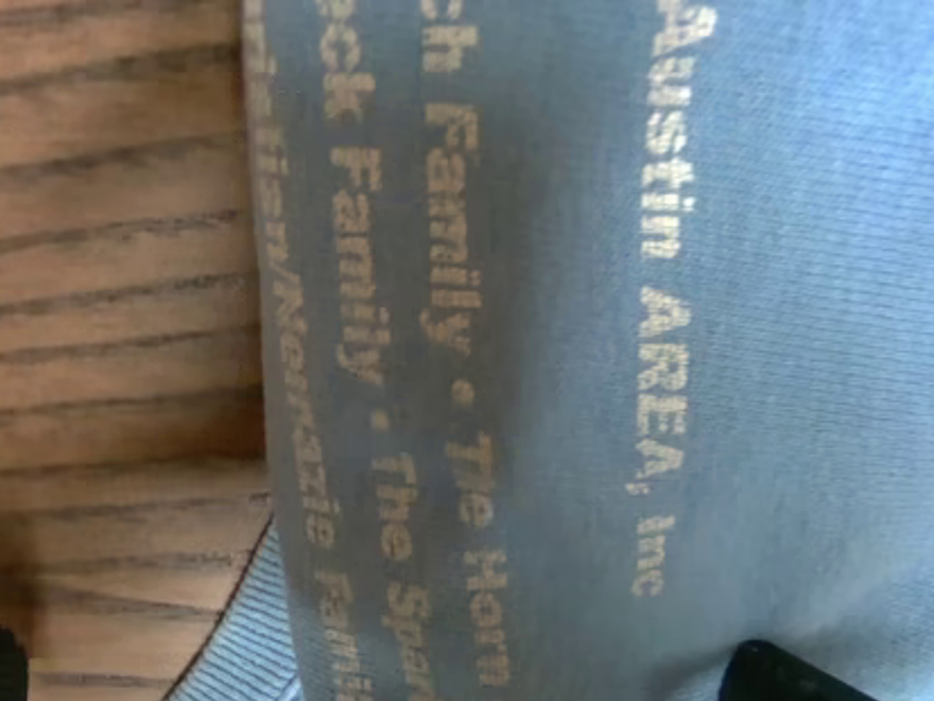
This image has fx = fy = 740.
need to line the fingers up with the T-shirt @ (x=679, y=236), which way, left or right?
It's right for the T-shirt @ (x=679, y=236).
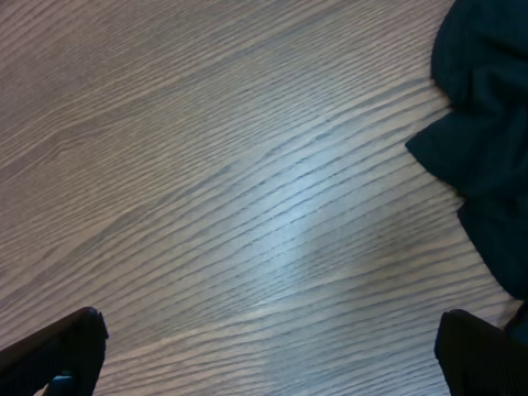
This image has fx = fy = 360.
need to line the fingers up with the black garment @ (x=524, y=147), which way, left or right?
It's right for the black garment @ (x=524, y=147).
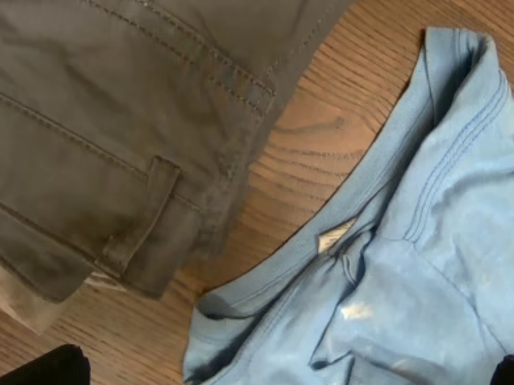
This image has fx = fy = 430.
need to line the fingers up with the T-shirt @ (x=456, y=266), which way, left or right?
It's right for the T-shirt @ (x=456, y=266).
